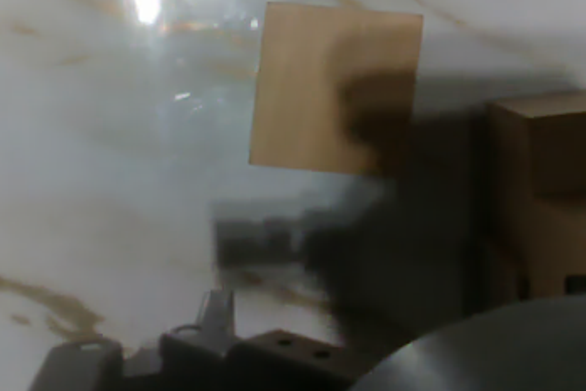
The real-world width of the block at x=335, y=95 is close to 0.056 m.
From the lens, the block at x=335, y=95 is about 0.274 m away.
